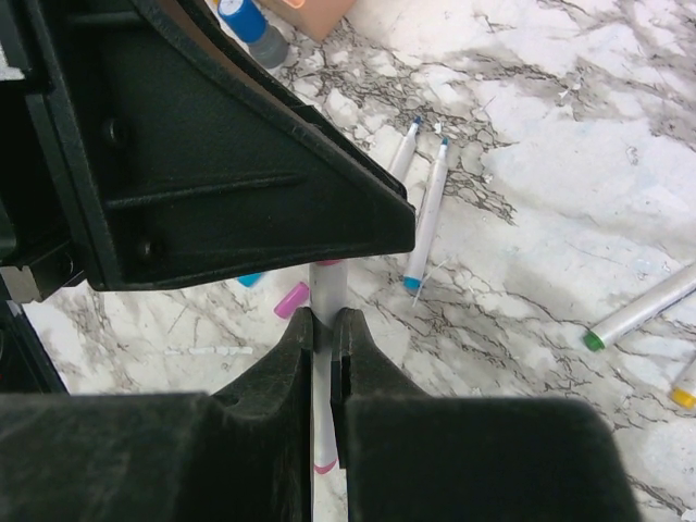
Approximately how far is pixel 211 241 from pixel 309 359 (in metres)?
0.045

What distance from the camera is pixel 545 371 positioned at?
0.869 feet

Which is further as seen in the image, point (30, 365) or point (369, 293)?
point (30, 365)

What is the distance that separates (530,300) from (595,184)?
0.086 m

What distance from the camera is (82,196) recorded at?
3.82 inches

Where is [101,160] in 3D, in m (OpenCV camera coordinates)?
(-0.057, -0.024, 0.098)

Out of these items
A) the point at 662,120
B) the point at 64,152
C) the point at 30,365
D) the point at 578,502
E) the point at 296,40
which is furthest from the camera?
the point at 30,365

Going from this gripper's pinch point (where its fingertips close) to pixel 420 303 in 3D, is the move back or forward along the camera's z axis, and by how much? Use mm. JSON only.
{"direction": "forward", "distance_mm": 151}

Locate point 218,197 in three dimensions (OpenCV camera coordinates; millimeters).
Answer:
(-35, -17, 113)

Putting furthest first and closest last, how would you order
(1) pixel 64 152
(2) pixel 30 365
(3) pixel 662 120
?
(2) pixel 30 365 > (3) pixel 662 120 > (1) pixel 64 152

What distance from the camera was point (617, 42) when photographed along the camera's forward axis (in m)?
0.284

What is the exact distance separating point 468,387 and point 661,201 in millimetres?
165

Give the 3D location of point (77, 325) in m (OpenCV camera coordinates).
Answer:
(-0.267, 0.061, 0.416)

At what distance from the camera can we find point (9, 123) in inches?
3.76

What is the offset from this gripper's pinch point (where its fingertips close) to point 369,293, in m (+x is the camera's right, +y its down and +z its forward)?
(0.021, 0.004, 0.166)

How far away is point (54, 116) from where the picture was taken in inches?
3.55

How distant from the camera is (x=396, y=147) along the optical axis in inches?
12.91

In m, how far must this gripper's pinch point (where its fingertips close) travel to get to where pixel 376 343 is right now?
0.164

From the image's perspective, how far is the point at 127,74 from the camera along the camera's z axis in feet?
0.326

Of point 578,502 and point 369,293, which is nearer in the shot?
point 578,502

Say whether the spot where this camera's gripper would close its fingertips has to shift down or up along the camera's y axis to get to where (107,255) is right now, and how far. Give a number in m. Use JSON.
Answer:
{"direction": "up", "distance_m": 0.020}

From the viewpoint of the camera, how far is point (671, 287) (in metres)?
0.242

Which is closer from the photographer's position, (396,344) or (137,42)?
(137,42)

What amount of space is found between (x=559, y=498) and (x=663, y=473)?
0.279m

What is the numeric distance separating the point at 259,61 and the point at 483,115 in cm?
20.3

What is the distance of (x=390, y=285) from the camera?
1.018ft
